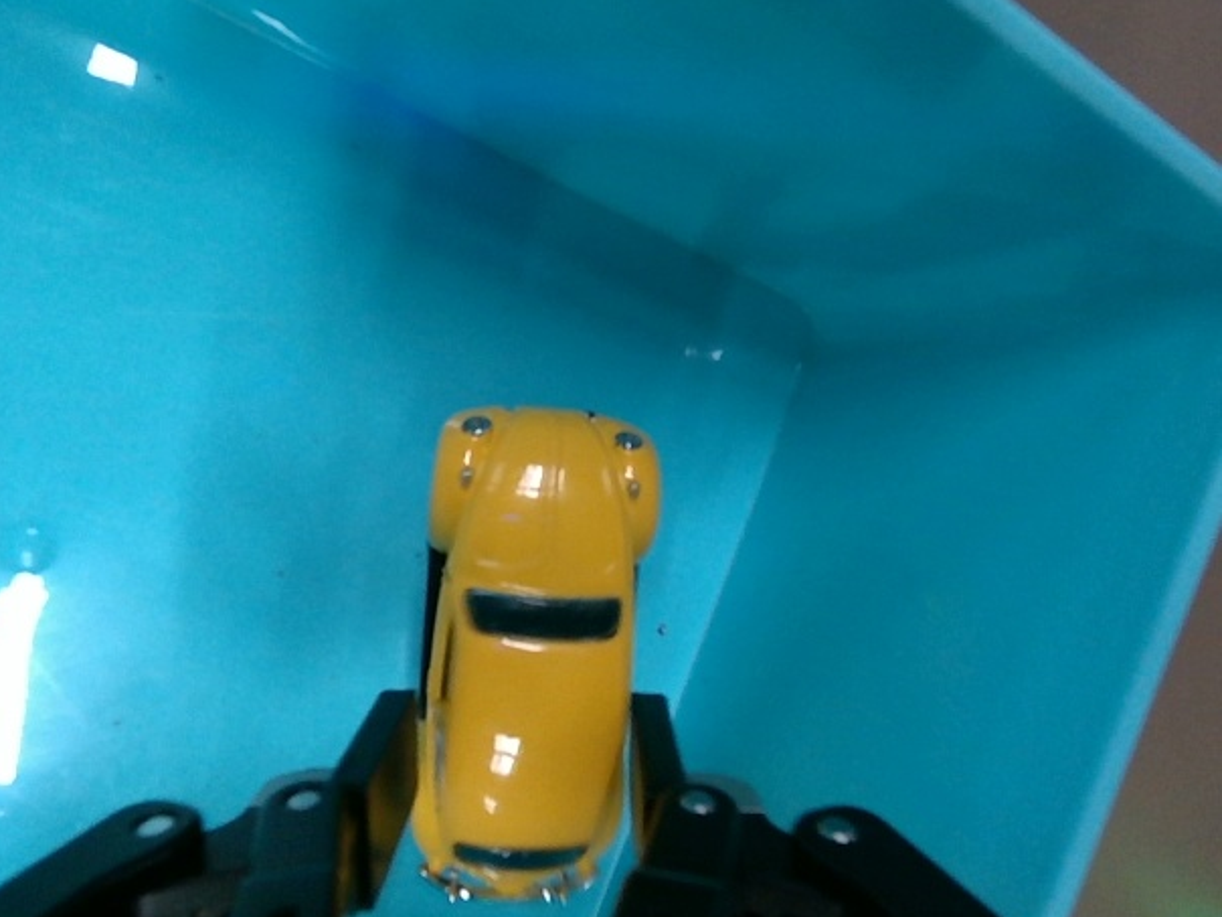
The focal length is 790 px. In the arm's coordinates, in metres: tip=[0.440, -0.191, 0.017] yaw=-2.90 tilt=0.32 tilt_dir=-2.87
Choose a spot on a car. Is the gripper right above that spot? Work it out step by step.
Car: at (529, 652)
Spot straight below the gripper: (527, 737)
Offset right in the picture ≈ -0.003 m
Offset up in the picture ≈ 0.025 m
Picture right, in the arm's axes = (cos(yaw), sin(yaw)) = (cos(-2.90), sin(-2.90)) = (-0.971, -0.239)
Picture up, in the arm's axes = (-sin(yaw), cos(yaw)) = (0.239, -0.971)
Move = offset right · picture right + offset up · picture up = -0.003 · (-0.971, -0.239) + 0.025 · (0.239, -0.971) = (0.009, -0.024) m
Target = tip + move = (0.440, -0.191) + (0.009, -0.024) = (0.449, -0.215) m
Length of the move = √(0.009² + (-0.024)²) = 0.026 m
Lined up (within 0.02 m)? 0.026 ≥ 0.02, so no
